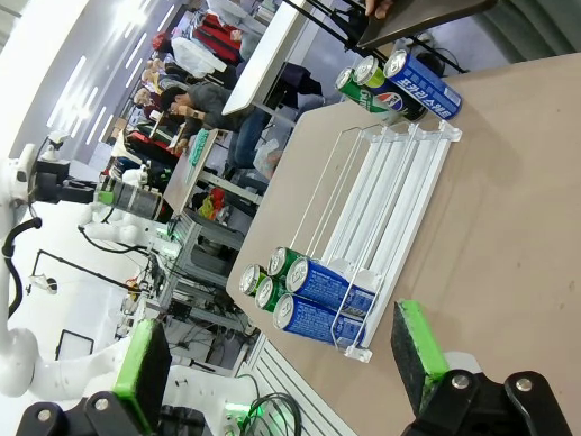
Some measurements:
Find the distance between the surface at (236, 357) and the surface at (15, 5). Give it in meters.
My estimate is 3.73 metres.
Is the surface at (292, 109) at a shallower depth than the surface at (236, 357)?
no
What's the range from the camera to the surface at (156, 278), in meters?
Close to 2.75 metres.
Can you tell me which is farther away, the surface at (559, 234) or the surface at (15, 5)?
It's the surface at (15, 5).
